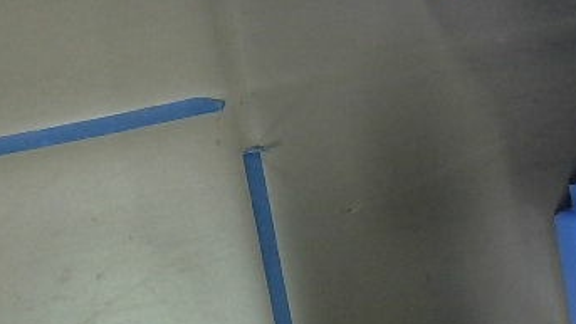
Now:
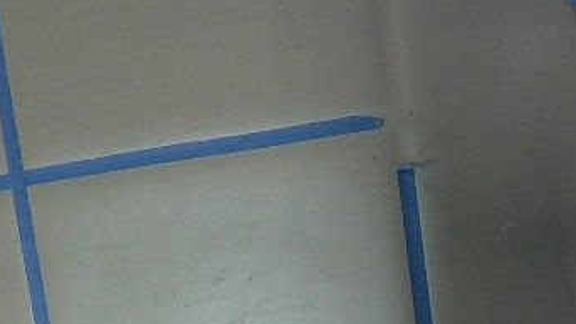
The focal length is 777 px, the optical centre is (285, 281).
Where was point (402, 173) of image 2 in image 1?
[248, 157]
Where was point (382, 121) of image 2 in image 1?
[223, 103]
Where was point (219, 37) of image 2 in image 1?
[42, 19]
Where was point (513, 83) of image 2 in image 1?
[355, 58]
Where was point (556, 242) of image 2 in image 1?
[409, 221]
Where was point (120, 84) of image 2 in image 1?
out of view
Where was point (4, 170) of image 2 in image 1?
out of view
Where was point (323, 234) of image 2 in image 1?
[170, 225]
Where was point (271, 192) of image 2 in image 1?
[112, 183]
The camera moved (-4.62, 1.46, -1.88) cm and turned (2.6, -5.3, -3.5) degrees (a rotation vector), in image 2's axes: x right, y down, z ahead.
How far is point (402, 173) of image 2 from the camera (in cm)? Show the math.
Match in image 1: (248, 157)
Lens distortion: small
Corrected for the turn = (248, 157) rotated by (-2.6, 5.3, 3.5) degrees = (326, 193)
Disparity in x = 326 - 402 = -76 px
Pixels from centre = 326 - 285 = 41 px
Depth = (focal length · move right - pixels from centre · move ahead) / disparity = (777 · (-4.62) - 41 · (-1.88)) / (-76) = (-3589.74 - (-77.08)) / (-76) = -3512.66 / (-76) = 46.2 cm
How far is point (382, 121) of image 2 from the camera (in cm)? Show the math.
Match in image 1: (223, 103)
Lens distortion: small
Corrected for the turn = (223, 103) rotated by (-2.6, 5.3, 3.5) degrees = (305, 139)
Disparity in x = 305 - 382 = -77 px
Pixels from centre = 305 - 285 = 20 px
Depth = (focal length · move right - pixels from centre · move ahead) / disparity = (777 · (-4.62) - 20 · (-1.88)) / (-77) = (-3589.74 - (-37.6)) / (-77) = -3552.14 / (-77) = 46.1 cm
